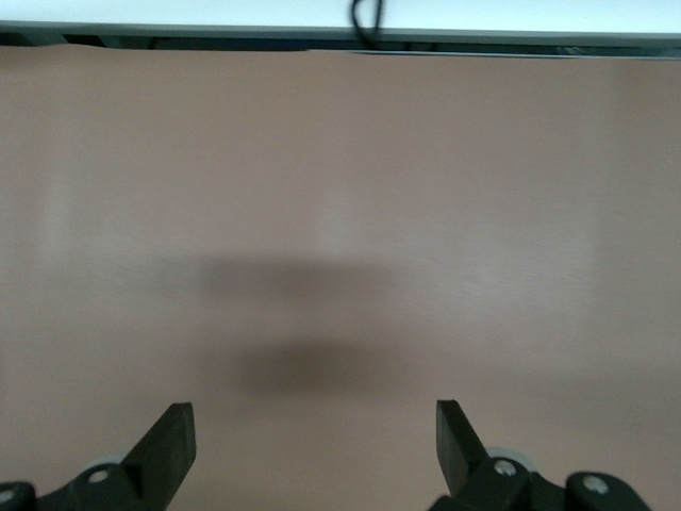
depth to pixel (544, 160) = 296mm
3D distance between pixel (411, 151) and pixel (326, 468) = 242mm
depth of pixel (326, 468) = 300mm
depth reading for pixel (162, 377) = 316mm
